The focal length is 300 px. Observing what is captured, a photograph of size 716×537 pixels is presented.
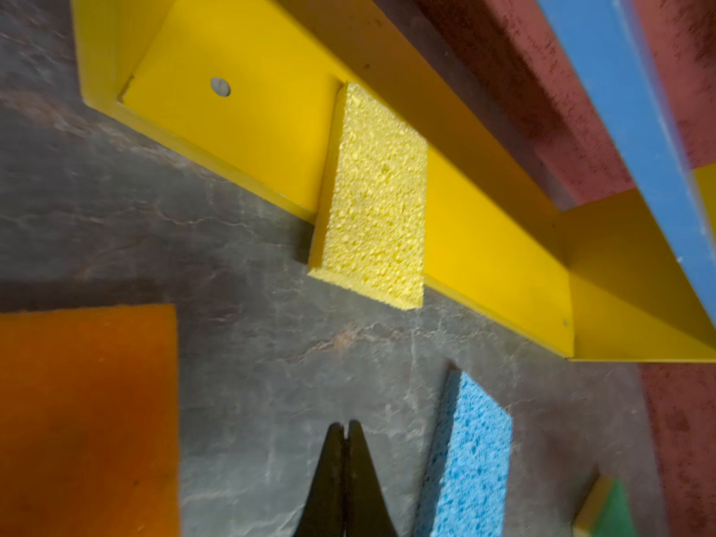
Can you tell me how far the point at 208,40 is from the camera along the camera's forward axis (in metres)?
0.148

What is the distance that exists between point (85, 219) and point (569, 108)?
562 millimetres

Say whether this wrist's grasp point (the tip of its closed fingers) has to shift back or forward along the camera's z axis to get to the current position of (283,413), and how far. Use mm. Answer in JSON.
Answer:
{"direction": "forward", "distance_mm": 53}

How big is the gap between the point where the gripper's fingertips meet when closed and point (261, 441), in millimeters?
65

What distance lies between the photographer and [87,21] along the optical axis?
90 mm

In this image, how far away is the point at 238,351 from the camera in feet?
0.461

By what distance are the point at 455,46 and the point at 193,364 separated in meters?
0.448

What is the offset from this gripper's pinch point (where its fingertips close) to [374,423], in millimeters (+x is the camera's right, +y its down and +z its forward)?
(14, 38, 88)

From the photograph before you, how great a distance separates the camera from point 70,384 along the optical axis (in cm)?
8.7

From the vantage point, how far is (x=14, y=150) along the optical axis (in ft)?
0.340

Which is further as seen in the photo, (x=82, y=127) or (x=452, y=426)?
(x=452, y=426)

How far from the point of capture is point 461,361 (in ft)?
0.828

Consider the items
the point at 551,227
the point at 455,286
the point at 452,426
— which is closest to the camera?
the point at 452,426

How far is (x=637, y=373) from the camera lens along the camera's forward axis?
60.0cm

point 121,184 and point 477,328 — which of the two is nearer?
point 121,184

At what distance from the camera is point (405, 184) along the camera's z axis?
0.204m

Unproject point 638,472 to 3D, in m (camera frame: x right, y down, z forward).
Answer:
(0.433, 0.295, 0.487)

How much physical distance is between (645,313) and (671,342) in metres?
0.034

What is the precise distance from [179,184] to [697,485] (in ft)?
2.924

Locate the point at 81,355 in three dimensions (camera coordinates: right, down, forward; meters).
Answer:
(-0.086, 0.025, 0.090)

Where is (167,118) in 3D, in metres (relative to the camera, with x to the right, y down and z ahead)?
(-0.084, -0.062, 0.129)

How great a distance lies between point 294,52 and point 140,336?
170mm

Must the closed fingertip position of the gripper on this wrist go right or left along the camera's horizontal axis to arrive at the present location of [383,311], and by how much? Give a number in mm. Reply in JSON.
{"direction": "right", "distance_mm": 21}

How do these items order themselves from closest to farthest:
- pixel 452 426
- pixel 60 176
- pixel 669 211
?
pixel 60 176 → pixel 669 211 → pixel 452 426

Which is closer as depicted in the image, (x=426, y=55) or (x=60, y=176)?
(x=60, y=176)

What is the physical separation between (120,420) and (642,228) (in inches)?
20.04

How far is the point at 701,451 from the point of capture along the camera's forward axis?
56.7 cm
